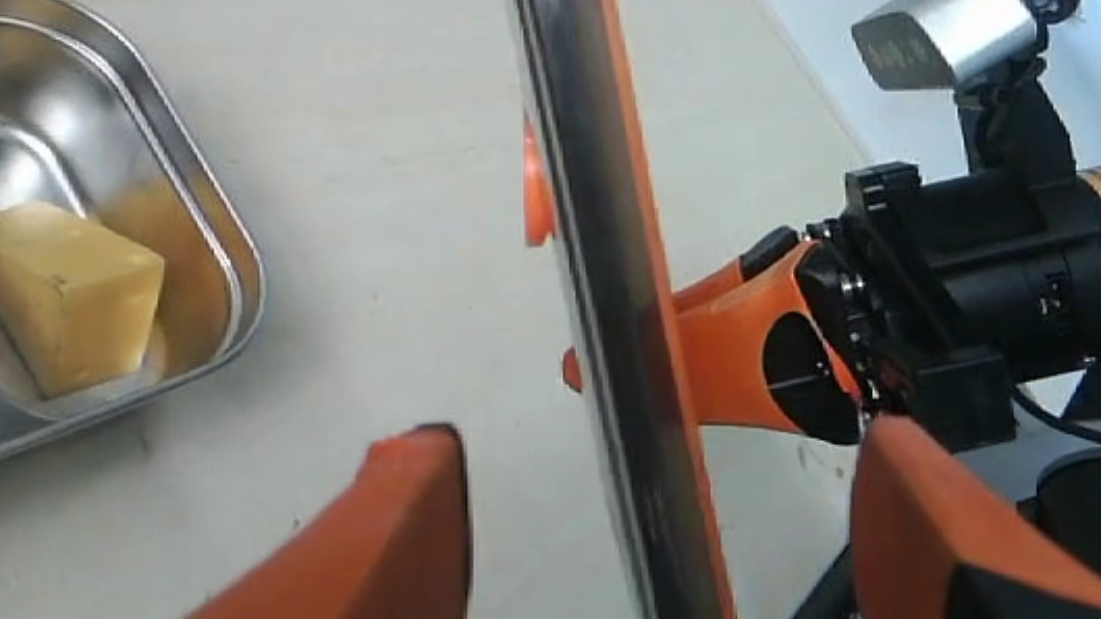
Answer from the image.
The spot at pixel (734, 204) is 3.8 cm above the tabletop.
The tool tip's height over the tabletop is 27.1 cm.
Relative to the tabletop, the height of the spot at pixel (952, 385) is 24.3 cm.
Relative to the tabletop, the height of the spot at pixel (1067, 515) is 15.7 cm.
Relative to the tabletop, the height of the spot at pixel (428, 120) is 0.0 cm.
